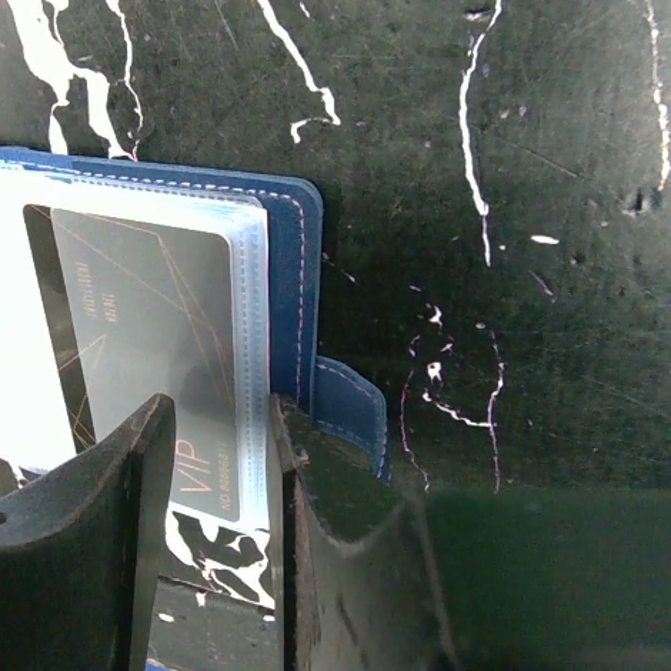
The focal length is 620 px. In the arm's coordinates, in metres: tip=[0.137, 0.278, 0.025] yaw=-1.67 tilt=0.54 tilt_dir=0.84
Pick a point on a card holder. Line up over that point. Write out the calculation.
Card holder: pixel (341, 400)
Where the gripper would land: (221, 400)
Offset right in the image ~ 0.029 m
Offset up in the image ~ 0.005 m
Image right, in the arm's axes = (cos(yaw), sin(yaw)) = (cos(-1.67), sin(-1.67)) = (-0.099, -0.995)
Image up, in the arm's axes = (-sin(yaw), cos(yaw)) = (0.995, -0.099)
Move = offset right * image right + offset up * image up = 0.029 * (-0.099, -0.995) + 0.005 * (0.995, -0.099) = (0.002, -0.029) m
New position = tip + move = (0.137, 0.278) + (0.002, -0.029) = (0.139, 0.249) m
Length of the move = sqrt(0.002**2 + (-0.029)**2) = 0.029 m
Lined up already (within 0.02 m)? 0.029 >= 0.02, so no
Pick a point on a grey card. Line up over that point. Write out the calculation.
Grey card: pixel (132, 274)
Where the gripper would land: (221, 400)
Offset right in the image ~ -0.022 m
Offset up in the image ~ 0.030 m
Image right, in the arm's axes = (cos(yaw), sin(yaw)) = (cos(-1.67), sin(-1.67)) = (-0.099, -0.995)
Image up, in the arm's axes = (-sin(yaw), cos(yaw)) = (0.995, -0.099)
Move = offset right * image right + offset up * image up = -0.022 * (-0.099, -0.995) + 0.030 * (0.995, -0.099) = (0.032, 0.019) m
New position = tip + move = (0.137, 0.278) + (0.032, 0.019) = (0.169, 0.297) m
Length of the move = sqrt(0.032**2 + 0.019**2) = 0.037 m
Lined up already (within 0.02 m)? 0.037 >= 0.02, so no
